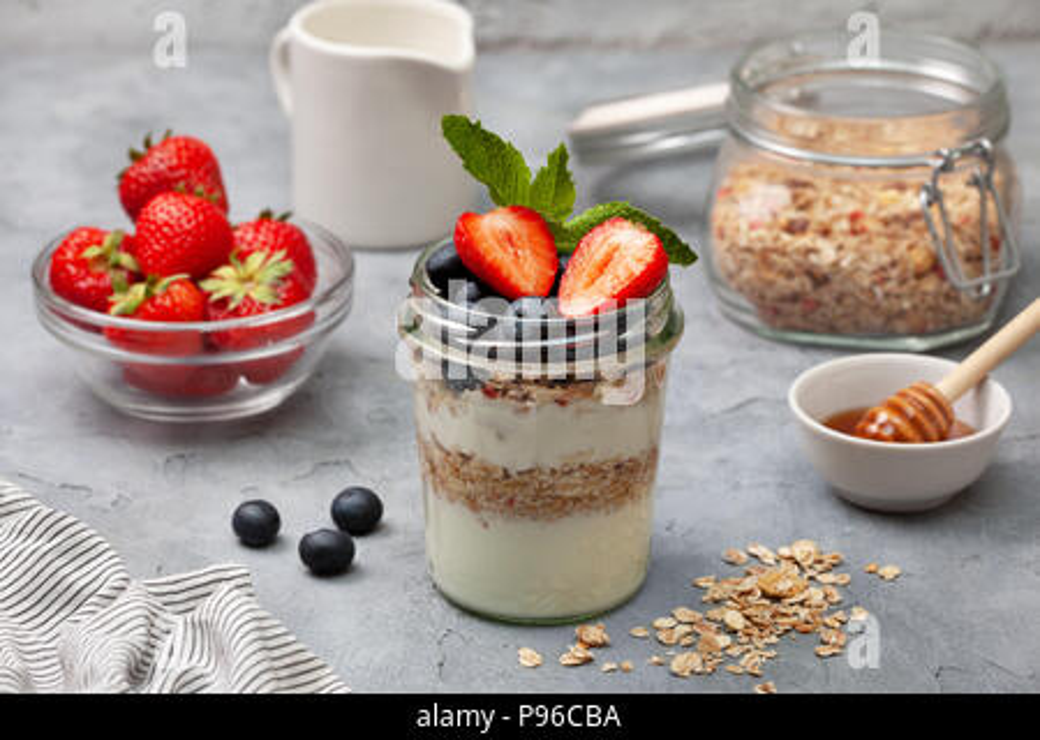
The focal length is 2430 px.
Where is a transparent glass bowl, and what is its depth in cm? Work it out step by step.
Location: (211, 366)
Endpoints: (72, 361), (345, 317)
Apparent size = √((345 − 72)² + (361 − 317)²) = 277 px
Physical size ≈ 10.1 cm
Depth = focal length × physical size / apparent size = 2430 × 10.1 / 277 = 88.6 cm
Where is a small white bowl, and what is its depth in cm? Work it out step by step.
Location: (886, 459)
Endpoints: (791, 410), (994, 452)
Apparent size = √((994 − 791)² + (452 − 410)²) = 207 px
Physical size ≈ 7.1 cm
Depth = focal length × physical size / apparent size = 2430 × 7.1 / 207 = 83.3 cm
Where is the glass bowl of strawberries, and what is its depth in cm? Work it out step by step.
Location: (192, 294)
Endpoints: (33, 269), (343, 317)
Apparent size = √((343 − 33)² + (317 − 269)²) = 314 px
Physical size ≈ 11.4 cm
Depth = focal length × physical size / apparent size = 2430 × 11.4 / 314 = 88.2 cm
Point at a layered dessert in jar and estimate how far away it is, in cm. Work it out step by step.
Location: (539, 401)
Endpoints: (535, 618), (558, 151)
Apparent size = √((558 − 535)² + (618 − 151)²) = 468 px
Physical size ≈ 14.5 cm
Depth = focal length × physical size / apparent size = 2430 × 14.5 / 468 = 75.3 cm
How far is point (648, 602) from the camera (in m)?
0.798
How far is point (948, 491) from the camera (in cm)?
83.4
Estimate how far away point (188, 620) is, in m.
0.769
